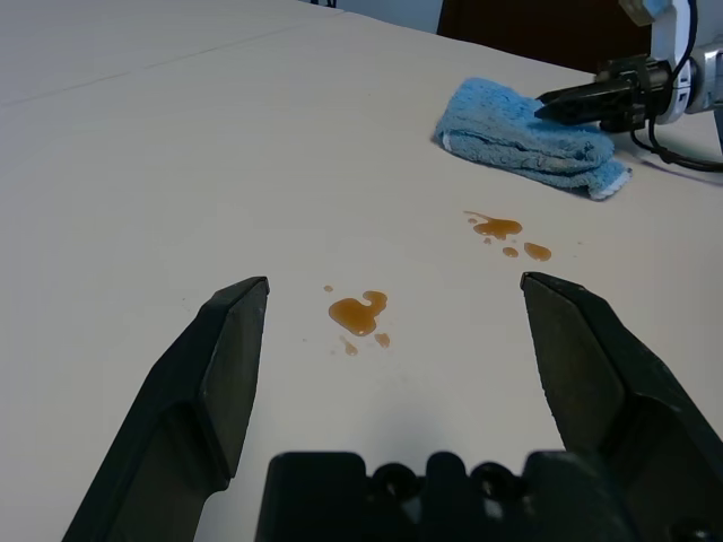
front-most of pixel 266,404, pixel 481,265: pixel 266,404
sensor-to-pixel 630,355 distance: 81 mm
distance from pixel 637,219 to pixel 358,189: 243 mm
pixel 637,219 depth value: 385 mm
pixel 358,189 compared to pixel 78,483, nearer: pixel 78,483
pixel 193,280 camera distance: 262 mm
